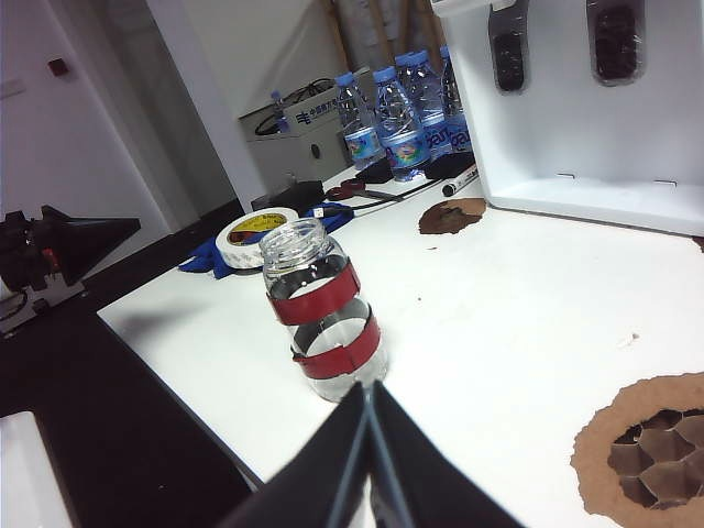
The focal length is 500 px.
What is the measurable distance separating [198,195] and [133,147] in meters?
0.62

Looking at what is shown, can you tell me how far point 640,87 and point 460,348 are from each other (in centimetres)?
25.5

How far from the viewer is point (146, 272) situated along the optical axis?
351.1cm

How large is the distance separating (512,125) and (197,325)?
0.41m

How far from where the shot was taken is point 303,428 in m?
0.36

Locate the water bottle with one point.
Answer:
(326, 315)

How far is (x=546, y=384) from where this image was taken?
0.31 m

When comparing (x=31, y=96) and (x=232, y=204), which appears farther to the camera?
(x=232, y=204)

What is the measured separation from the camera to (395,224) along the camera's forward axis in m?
0.63

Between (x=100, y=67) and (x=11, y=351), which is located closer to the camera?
(x=11, y=351)

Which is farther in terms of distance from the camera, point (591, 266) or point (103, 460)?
point (103, 460)

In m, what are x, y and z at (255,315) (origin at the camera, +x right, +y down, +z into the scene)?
(-0.110, 0.056, 0.535)

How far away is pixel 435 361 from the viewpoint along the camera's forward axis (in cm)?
36.8

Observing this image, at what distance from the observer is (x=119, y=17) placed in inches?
146.05

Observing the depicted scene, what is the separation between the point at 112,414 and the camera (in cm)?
207.6

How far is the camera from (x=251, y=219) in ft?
2.31

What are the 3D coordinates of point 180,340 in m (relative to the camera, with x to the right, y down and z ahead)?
(-0.193, 0.084, 0.545)

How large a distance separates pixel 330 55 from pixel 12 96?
2453 mm
